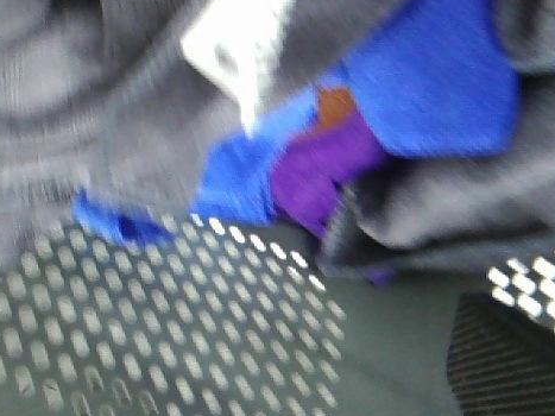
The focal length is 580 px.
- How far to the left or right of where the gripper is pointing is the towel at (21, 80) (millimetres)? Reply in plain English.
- The left/right displacement of the towel at (21, 80) relative to the tool tip is 56 mm to the left.
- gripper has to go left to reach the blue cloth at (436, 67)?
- No.
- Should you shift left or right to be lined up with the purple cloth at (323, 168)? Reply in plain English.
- For alignment with the purple cloth at (323, 168), the direction of travel is right.
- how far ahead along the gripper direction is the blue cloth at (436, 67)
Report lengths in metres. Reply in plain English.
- Along the gripper's pointing direction, the blue cloth at (436, 67) lies ahead of the fingertips by 0.071 m.
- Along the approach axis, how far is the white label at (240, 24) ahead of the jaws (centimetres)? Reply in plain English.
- The fingertips would draw even with the white label at (240, 24) after a forward move of 1.6 cm.
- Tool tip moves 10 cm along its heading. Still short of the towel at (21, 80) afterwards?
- No.
